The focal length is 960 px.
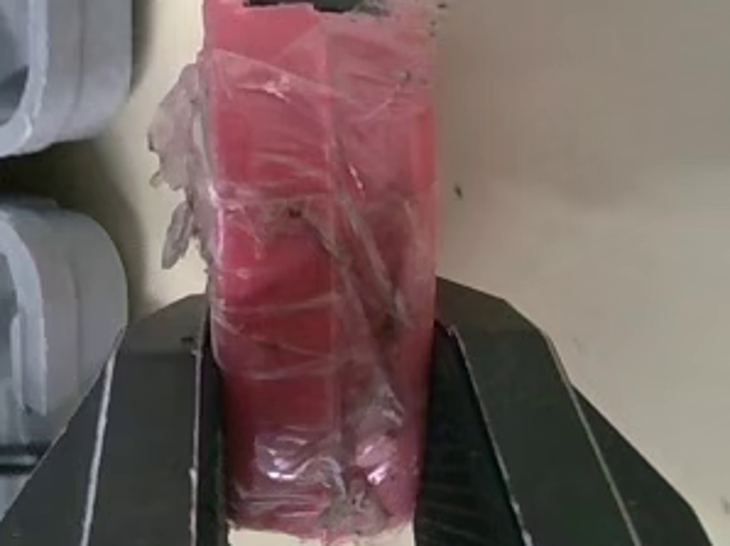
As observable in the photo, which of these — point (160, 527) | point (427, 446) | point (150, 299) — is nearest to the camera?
point (160, 527)

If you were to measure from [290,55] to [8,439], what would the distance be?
0.415ft

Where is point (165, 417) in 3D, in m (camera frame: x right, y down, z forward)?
(-0.015, 0.011, 0.069)

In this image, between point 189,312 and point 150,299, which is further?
point 150,299

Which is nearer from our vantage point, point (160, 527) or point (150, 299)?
point (160, 527)

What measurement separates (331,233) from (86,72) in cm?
7.6

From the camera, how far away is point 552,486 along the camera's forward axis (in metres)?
0.07

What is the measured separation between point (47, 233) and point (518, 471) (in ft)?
0.32

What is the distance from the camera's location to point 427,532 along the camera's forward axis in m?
0.08

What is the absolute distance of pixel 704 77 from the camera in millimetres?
92

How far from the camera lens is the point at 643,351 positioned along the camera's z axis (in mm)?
98

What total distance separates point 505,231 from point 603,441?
3.7cm

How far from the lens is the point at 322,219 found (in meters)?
0.07

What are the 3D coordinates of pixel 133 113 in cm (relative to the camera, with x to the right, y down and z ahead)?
(-3.7, -2.5, 14.8)

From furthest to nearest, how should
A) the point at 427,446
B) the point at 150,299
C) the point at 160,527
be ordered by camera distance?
the point at 150,299
the point at 427,446
the point at 160,527

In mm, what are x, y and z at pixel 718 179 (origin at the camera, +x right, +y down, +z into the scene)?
(32, -9, 93)

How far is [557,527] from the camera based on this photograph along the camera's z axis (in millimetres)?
65

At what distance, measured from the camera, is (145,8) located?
5.53 inches

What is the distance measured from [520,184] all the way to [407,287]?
0.03 m

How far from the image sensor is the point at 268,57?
0.08 m

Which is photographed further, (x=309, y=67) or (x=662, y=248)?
(x=662, y=248)

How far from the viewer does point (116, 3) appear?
13.5 cm
